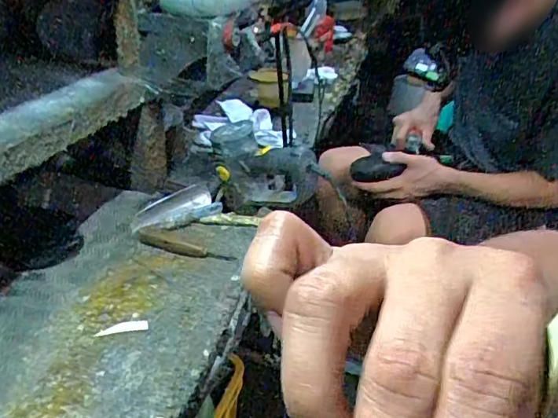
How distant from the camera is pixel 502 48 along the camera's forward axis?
0.760 meters

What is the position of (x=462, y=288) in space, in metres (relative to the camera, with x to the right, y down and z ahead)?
(0.053, 0.023, 0.146)

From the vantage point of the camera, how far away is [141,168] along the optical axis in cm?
82.7

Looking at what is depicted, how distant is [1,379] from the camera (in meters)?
0.500

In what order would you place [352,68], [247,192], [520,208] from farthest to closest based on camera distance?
1. [352,68]
2. [520,208]
3. [247,192]

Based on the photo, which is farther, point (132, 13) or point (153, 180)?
point (153, 180)

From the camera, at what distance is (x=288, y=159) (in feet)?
2.502

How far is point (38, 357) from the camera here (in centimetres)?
52.3

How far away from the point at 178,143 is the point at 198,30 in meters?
0.228

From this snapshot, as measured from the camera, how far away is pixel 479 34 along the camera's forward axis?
70.2cm

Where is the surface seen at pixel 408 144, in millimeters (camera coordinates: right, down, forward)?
(276, -137, 1075)

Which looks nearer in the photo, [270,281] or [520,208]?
[270,281]

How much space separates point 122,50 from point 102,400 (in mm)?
484

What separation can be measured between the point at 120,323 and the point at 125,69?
38.2cm

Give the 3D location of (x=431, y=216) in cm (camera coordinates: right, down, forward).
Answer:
(28.8, 1.4, 95.2)

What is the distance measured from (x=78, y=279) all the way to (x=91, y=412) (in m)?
0.206

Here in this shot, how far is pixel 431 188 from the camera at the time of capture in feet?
3.072

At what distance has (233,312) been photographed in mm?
623

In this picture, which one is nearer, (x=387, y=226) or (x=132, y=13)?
(x=132, y=13)

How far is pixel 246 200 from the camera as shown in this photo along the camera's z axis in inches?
32.68

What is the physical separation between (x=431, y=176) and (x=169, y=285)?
537mm

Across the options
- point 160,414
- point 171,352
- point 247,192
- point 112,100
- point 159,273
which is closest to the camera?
point 160,414

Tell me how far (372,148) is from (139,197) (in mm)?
545
